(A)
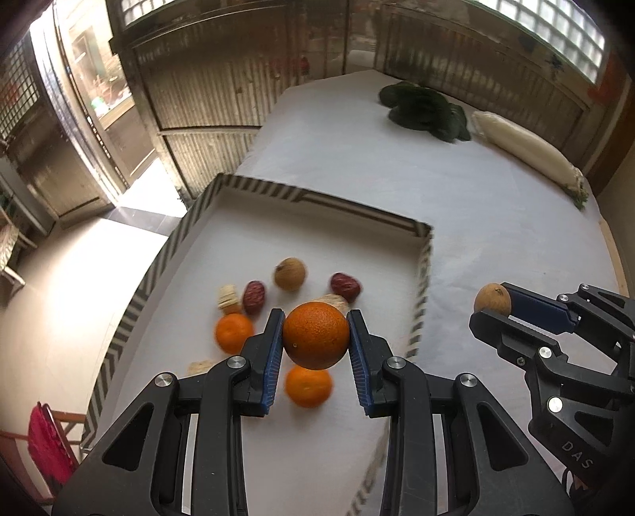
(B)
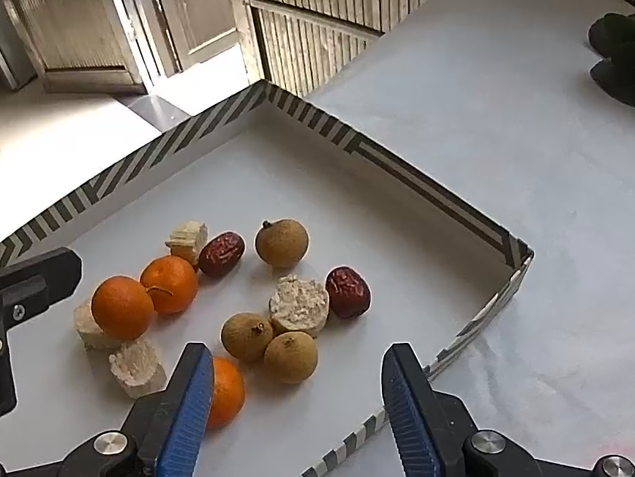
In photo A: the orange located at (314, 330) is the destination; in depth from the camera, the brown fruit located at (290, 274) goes closer
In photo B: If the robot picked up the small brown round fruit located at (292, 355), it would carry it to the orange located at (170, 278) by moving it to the left in the frame.
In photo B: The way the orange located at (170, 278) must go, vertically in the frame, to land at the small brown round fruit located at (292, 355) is down.
